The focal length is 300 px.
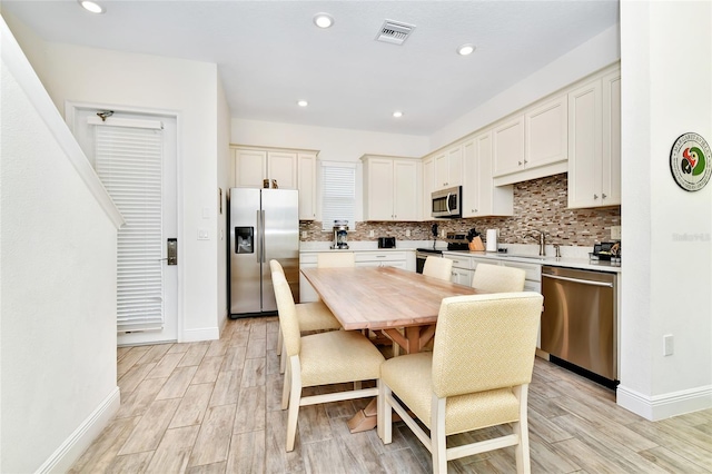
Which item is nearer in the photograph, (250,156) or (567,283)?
(567,283)

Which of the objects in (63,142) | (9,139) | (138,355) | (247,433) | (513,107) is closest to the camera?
(9,139)

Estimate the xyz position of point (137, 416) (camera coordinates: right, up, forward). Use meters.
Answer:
(-1.35, -1.11, 1.85)

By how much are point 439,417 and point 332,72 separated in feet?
10.9

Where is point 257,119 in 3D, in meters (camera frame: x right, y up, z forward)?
(-1.52, 1.82, 4.65)

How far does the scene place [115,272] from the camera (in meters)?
1.89

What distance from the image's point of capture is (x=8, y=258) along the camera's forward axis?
109cm

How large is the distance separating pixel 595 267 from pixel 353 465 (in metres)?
2.07

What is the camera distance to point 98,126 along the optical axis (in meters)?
2.95

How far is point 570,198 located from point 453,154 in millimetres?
1956

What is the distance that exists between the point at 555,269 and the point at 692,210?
87 cm

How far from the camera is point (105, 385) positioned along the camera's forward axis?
1.79 m

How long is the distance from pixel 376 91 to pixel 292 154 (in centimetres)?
162

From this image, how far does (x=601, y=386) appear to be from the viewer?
7.27ft

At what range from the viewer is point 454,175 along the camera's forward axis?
14.3ft

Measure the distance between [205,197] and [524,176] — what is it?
11.3ft

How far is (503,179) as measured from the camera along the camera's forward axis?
356 cm

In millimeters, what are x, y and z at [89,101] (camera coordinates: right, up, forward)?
(-2553, 1295, 2883)

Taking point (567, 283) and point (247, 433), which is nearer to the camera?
point (247, 433)

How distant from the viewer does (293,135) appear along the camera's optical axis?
16.0 feet

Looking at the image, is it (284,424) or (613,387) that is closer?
(284,424)

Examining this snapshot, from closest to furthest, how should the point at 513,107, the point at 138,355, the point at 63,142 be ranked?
the point at 63,142
the point at 138,355
the point at 513,107

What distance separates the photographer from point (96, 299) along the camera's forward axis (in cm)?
168
